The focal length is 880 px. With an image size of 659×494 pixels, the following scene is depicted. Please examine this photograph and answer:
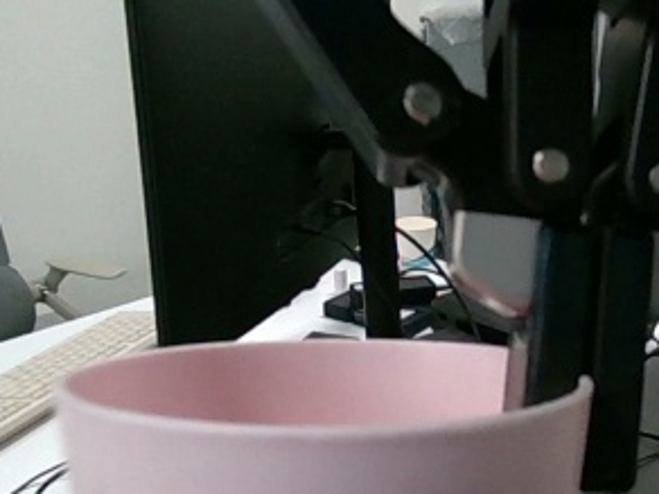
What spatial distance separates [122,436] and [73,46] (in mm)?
2464

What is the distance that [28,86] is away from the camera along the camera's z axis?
7.794 feet

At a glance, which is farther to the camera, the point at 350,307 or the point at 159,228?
the point at 350,307

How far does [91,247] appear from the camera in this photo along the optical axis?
8.472 ft

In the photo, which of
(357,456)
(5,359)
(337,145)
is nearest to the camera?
(357,456)

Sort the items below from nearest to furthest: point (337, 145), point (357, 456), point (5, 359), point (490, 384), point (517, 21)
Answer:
point (357, 456), point (517, 21), point (490, 384), point (337, 145), point (5, 359)

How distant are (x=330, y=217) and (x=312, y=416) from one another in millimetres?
833

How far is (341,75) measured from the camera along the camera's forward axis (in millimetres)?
154

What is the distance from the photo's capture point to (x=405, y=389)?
185 millimetres

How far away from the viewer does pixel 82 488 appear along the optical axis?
0.113 m

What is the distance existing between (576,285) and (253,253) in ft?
2.394

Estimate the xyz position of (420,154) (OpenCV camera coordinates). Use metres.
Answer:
(0.016, -0.016, 0.156)

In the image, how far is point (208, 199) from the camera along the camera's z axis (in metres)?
0.790

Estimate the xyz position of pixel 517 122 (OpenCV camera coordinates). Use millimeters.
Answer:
(32, -21, 151)

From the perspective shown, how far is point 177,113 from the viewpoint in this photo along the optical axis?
0.738 metres

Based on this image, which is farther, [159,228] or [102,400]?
[159,228]

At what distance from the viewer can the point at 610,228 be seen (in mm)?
155

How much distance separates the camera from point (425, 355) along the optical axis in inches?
7.23

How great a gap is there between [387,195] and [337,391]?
2.489 feet

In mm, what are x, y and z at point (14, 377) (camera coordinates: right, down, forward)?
(-376, 162, 1119)

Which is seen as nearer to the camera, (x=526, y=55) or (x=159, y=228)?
(x=526, y=55)

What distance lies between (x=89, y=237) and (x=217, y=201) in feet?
6.078
